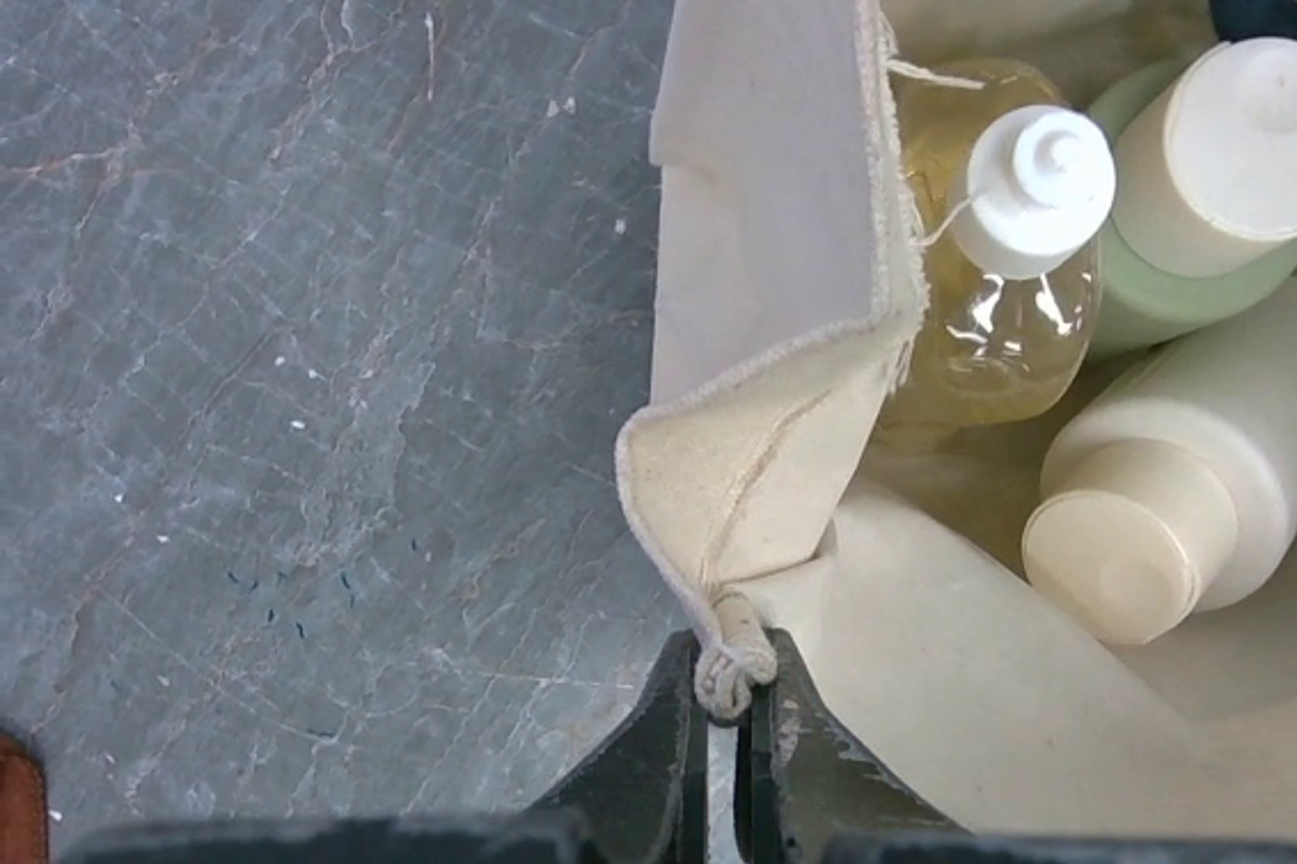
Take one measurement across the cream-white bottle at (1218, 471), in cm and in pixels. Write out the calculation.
True size ≈ 6.2 cm
Edges: (1123, 376), (1289, 542)
Size in the image = sqrt((1289 - 1123)^2 + (542 - 376)^2) = 235 px
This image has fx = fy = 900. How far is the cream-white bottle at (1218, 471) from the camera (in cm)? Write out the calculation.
Depth = focal length * true size / size in the image = 900 * 6.2 / 235 = 23.7 cm
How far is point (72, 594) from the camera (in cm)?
36.1
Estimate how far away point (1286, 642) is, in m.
0.24
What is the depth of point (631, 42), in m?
0.35
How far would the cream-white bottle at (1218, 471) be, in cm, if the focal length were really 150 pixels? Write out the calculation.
Depth = focal length * true size / size in the image = 150 * 6.2 / 235 = 4.0 cm
